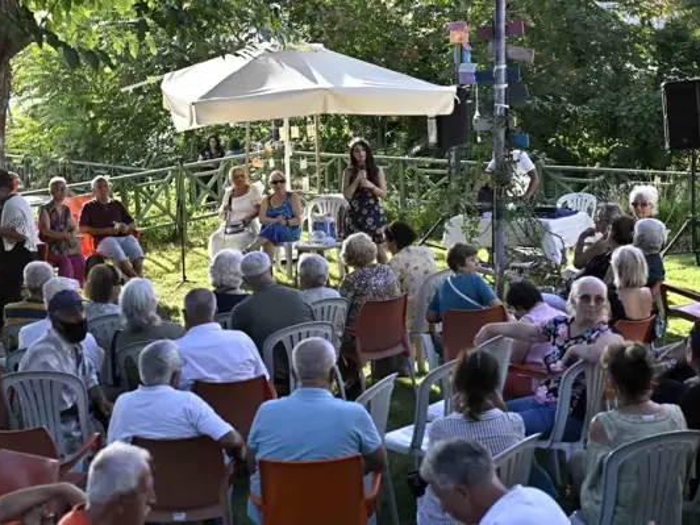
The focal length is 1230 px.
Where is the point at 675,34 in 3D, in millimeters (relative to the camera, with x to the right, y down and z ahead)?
(5438, -3801, 20579)

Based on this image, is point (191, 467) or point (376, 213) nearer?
point (191, 467)

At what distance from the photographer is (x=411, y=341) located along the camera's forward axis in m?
8.14

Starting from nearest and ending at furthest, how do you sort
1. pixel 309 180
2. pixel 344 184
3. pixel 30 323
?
pixel 30 323 < pixel 344 184 < pixel 309 180

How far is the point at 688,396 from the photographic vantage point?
194 inches

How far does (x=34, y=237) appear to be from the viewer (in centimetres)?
944

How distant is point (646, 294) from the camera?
6.61 meters

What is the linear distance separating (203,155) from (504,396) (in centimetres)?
1326

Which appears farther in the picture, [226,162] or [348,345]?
[226,162]

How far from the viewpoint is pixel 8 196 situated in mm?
9298

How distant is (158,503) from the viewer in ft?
15.6

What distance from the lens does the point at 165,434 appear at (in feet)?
15.5

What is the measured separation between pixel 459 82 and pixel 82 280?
3.69m

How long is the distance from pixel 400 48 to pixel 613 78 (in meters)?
3.52

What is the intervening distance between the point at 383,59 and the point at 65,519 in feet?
54.4

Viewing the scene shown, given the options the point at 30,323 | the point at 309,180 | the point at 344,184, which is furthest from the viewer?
the point at 309,180

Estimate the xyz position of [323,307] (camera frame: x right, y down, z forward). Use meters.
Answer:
(-0.16, 0.26, 7.11)

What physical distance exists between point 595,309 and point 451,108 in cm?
585

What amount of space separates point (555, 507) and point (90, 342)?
10.8ft

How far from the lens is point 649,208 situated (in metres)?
8.90

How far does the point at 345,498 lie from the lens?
437 centimetres

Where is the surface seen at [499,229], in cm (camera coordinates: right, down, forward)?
(108, -24, 892)

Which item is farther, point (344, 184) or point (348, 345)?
point (344, 184)
